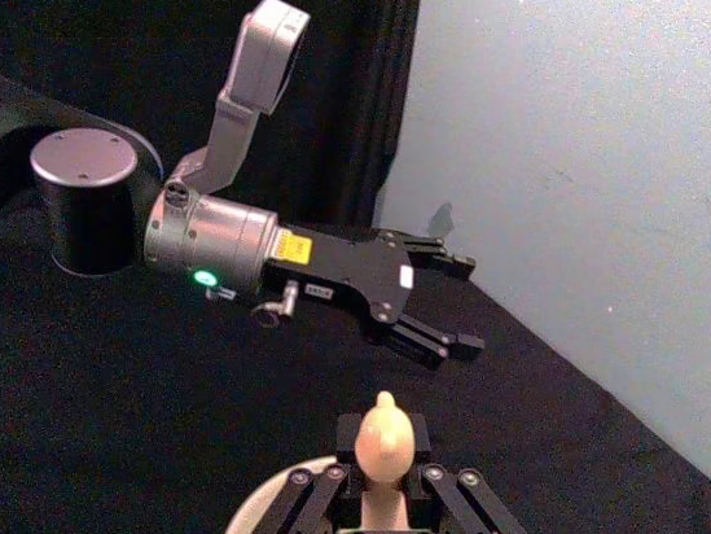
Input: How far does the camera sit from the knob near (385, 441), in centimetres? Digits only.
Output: 13.3
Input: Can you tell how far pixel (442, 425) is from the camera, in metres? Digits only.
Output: 0.416
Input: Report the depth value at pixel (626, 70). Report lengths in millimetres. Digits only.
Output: 504
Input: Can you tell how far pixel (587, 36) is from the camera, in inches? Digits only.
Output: 21.6
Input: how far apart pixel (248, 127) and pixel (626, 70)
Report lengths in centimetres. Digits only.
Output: 42.4
